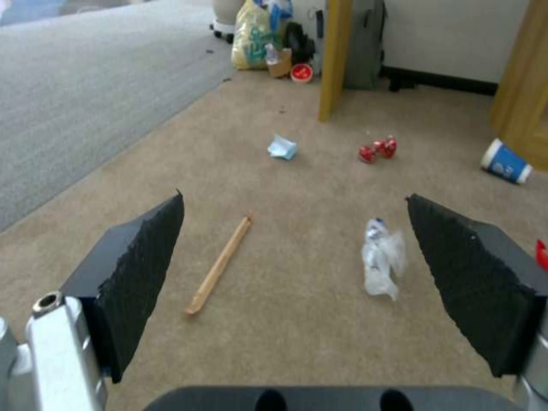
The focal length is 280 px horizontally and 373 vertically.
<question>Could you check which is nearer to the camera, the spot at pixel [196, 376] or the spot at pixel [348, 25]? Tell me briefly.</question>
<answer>The spot at pixel [196, 376], it seems.</answer>
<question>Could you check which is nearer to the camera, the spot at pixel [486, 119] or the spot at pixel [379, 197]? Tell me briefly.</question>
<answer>The spot at pixel [379, 197], it seems.</answer>
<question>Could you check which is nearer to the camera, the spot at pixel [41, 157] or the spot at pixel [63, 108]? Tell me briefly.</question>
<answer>The spot at pixel [41, 157], it seems.</answer>
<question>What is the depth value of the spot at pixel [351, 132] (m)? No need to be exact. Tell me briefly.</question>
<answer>It's roughly 1.06 m from the lens.</answer>
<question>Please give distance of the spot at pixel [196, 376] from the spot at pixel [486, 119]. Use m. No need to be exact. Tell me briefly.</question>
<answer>Looks like 1.36 m.</answer>
